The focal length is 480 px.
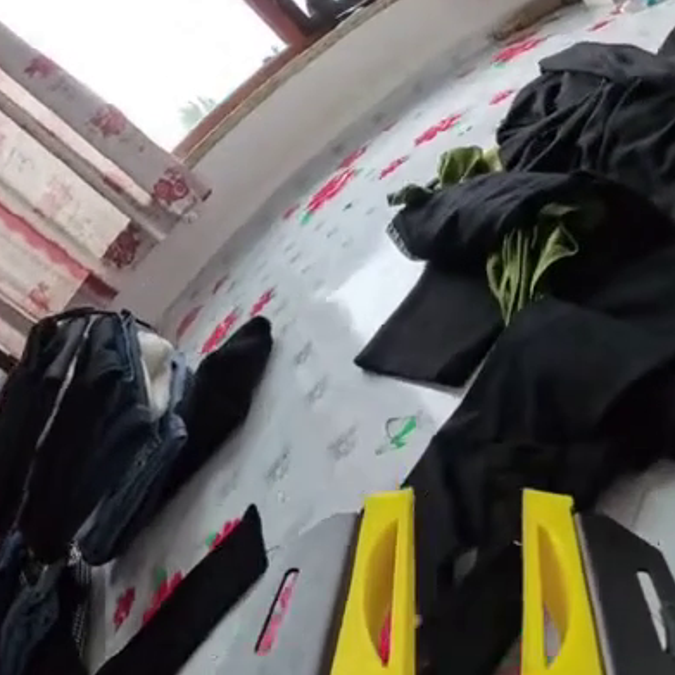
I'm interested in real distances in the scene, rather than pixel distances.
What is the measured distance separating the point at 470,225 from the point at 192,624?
2.164 feet

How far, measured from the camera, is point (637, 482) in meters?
0.307

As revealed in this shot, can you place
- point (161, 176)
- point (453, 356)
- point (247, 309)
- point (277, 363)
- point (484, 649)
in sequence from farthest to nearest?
1. point (161, 176)
2. point (247, 309)
3. point (277, 363)
4. point (453, 356)
5. point (484, 649)

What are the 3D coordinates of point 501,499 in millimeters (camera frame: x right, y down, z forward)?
(136, 131, 371)

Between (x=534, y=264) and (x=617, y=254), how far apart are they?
8.8 centimetres

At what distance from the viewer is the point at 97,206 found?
1.883 m

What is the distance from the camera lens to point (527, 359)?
407 millimetres

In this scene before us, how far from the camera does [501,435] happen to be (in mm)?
422

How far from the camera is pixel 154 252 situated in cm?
202.5

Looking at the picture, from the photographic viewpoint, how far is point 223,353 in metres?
0.913

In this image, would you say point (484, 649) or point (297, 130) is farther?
point (297, 130)

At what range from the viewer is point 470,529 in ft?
1.227

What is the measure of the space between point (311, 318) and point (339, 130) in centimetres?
135.1

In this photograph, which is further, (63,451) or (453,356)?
(63,451)

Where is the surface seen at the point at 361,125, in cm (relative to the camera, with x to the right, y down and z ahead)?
(7.0, -89.4, 202.4)

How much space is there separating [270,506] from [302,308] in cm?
52.0

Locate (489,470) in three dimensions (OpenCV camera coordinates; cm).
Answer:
(13.4, 11.3, 40.3)

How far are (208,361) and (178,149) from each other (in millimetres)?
1484

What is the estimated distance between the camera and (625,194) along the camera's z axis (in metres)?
0.427

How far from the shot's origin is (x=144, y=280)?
2.050 m

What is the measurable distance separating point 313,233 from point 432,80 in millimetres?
1060

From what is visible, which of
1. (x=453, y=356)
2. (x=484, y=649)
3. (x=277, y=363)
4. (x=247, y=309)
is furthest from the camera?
(x=247, y=309)

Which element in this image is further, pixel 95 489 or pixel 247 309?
pixel 247 309
